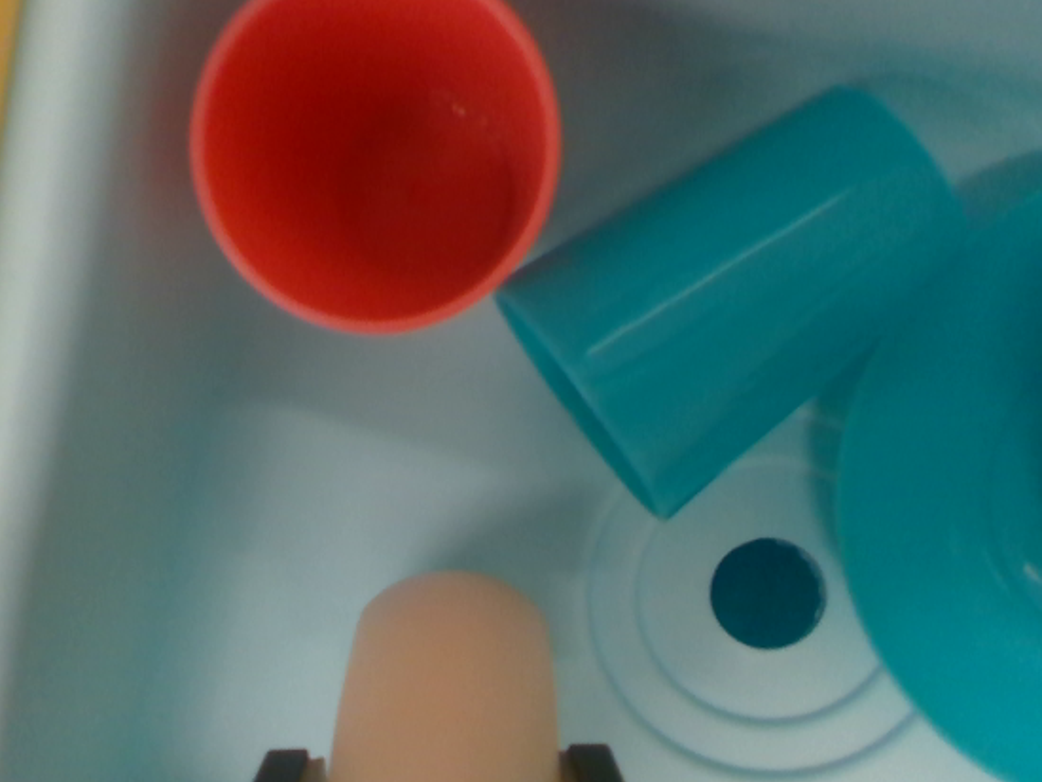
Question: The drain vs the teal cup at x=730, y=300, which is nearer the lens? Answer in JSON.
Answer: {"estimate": "teal cup"}

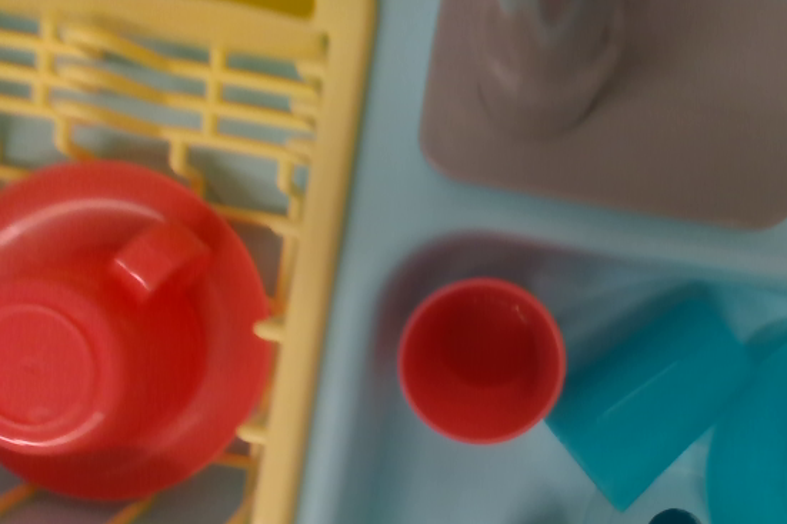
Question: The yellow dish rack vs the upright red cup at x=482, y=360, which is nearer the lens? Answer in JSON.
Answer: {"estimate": "yellow dish rack"}

